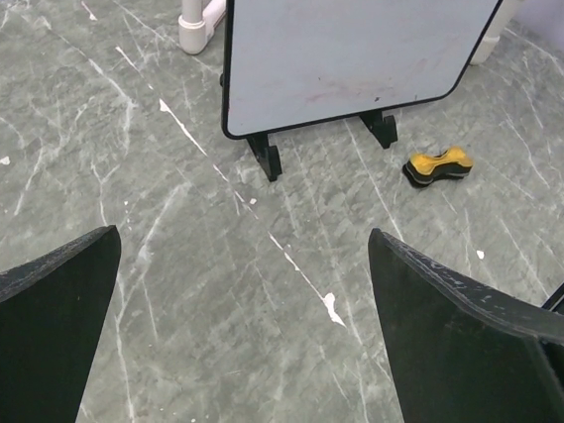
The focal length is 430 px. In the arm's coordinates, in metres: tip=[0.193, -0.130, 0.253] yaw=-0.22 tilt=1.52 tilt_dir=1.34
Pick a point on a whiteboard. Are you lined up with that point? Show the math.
Whiteboard: pixel (345, 47)
Going straight down, the gripper lands at: (216, 386)
Gap right in the image ≈ 0.098 m
Gap up in the image ≈ 0.273 m
Image right, in the arm's axes = (cos(yaw), sin(yaw)) = (cos(-0.22), sin(-0.22)) = (0.976, -0.218)
Image up, in the arm's axes = (-sin(yaw), cos(yaw)) = (0.218, 0.976)
Move = gap right × image right + gap up × image up = 0.098 × (0.976, -0.218) + 0.273 × (0.218, 0.976) = (0.155, 0.245) m
New position = tip + move = (0.193, -0.130) + (0.155, 0.245) = (0.348, 0.115) m
Distance to move = √(0.155² + 0.245²) = 0.290 m
Lined up (within 0.02 m)? 0.290 ≥ 0.02, so no
